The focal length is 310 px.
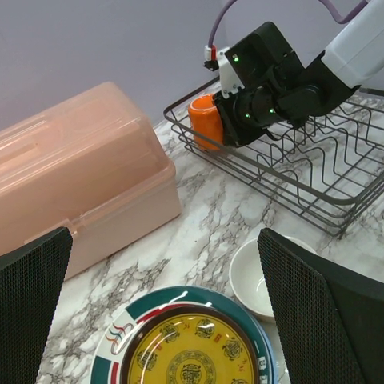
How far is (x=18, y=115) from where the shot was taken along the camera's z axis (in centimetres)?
59.2

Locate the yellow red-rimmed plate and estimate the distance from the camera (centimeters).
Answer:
(195, 359), 35.4 centimeters

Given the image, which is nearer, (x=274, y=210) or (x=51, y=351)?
(x=51, y=351)

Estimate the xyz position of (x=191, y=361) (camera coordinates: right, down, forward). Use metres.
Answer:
(-0.001, 0.193, 0.352)

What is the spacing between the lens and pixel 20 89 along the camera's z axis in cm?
57.8

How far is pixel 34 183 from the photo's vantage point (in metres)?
0.41

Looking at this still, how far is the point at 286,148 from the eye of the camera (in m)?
0.64

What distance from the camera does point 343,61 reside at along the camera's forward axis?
0.33m

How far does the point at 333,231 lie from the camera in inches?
18.94

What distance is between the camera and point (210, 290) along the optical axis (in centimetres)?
40.3

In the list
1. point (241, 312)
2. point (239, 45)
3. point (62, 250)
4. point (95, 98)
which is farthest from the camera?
point (95, 98)

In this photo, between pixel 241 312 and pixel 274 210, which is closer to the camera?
pixel 241 312

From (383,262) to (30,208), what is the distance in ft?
1.60

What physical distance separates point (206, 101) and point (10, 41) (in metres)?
0.37

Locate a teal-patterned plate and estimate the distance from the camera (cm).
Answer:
[108,357], 35.9 cm

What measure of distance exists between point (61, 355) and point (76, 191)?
236mm

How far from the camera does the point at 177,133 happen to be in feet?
2.46

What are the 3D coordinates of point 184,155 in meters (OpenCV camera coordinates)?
(-0.018, -0.083, 0.703)

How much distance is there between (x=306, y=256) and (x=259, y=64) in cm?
35.9
